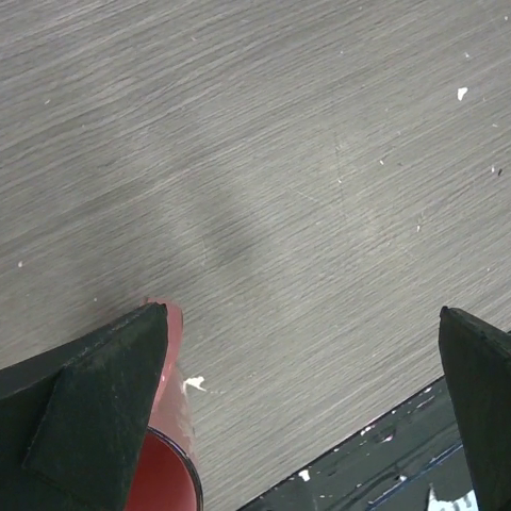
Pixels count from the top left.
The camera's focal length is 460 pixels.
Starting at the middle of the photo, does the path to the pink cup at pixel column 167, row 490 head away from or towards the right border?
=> away from
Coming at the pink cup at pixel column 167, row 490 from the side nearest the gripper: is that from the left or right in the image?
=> right
